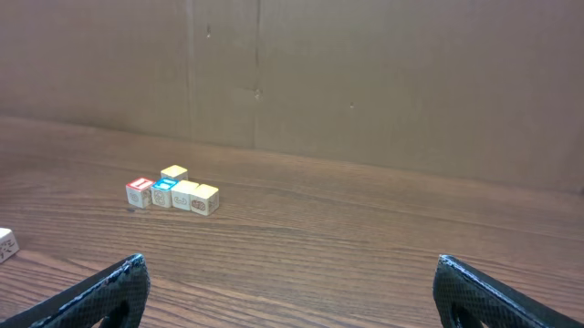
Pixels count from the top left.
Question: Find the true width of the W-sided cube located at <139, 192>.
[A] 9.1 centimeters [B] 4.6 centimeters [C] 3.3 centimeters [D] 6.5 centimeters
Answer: [C]

